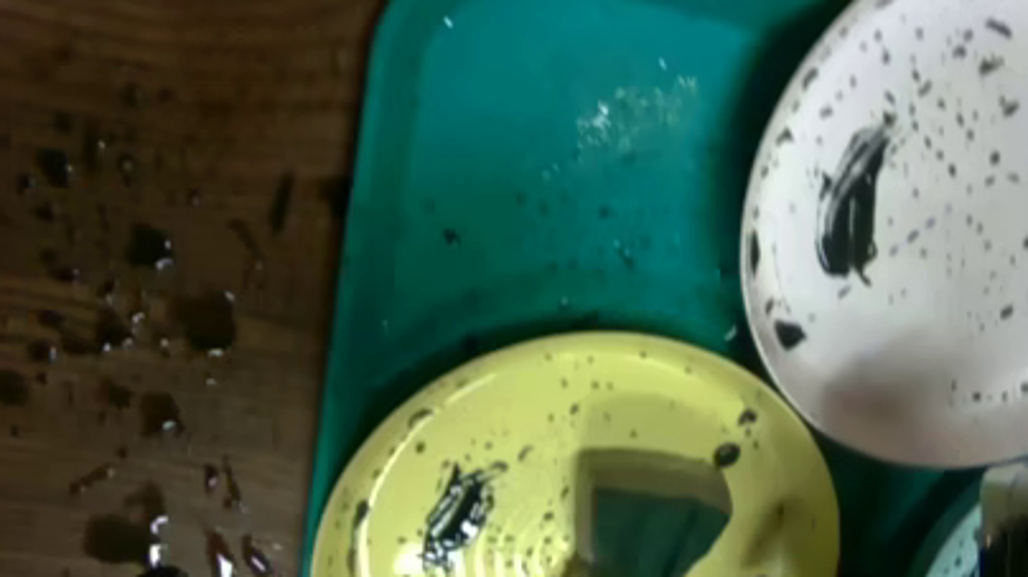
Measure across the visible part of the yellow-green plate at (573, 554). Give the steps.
Physical size ≈ 18.8 cm
Opposite edges: (314, 554), (838, 554)
Size in pixels = 838 - 314 = 524 px
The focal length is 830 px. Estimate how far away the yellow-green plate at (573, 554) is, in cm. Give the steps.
Depth = focal length · physical size / size in pixels = 830 · 18.8 / 524 = 29.8 cm
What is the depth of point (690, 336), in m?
0.289
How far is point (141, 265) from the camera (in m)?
0.253
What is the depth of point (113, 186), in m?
0.244
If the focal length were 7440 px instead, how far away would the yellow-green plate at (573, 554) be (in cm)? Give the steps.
Depth = focal length · physical size / size in pixels = 7440 · 18.8 / 524 = 266.9 cm
